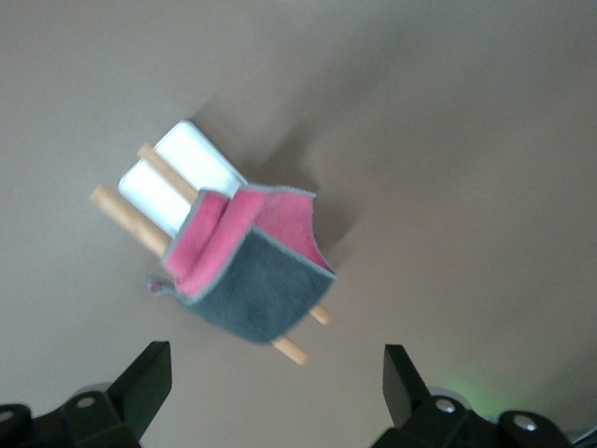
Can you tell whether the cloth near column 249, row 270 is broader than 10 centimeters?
Yep

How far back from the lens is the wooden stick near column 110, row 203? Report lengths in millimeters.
278 millimeters

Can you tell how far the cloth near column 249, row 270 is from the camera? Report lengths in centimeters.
32.2 centimeters

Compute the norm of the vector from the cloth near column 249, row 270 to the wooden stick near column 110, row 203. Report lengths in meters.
0.124 meters

